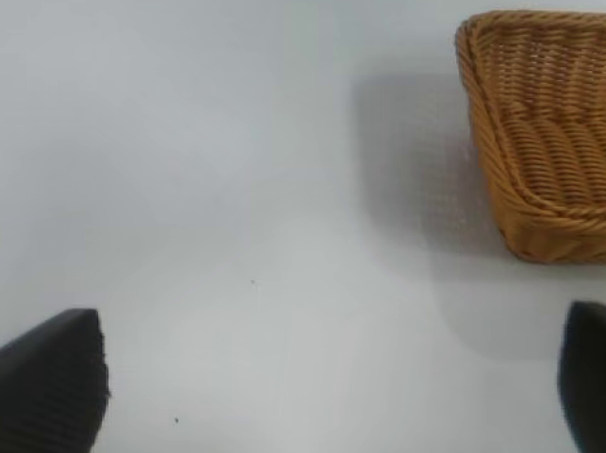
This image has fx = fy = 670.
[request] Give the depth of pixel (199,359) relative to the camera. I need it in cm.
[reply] Around 40.0 cm.
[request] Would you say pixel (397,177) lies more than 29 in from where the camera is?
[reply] Nope.
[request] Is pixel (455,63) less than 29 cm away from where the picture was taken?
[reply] Nope.
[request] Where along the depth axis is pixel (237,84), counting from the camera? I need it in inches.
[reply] Depth: 21.3 in.
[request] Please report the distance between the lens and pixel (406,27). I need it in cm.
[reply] The camera is 59.8 cm from pixel (406,27).
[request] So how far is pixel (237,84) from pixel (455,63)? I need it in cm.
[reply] I'd say 19.0 cm.
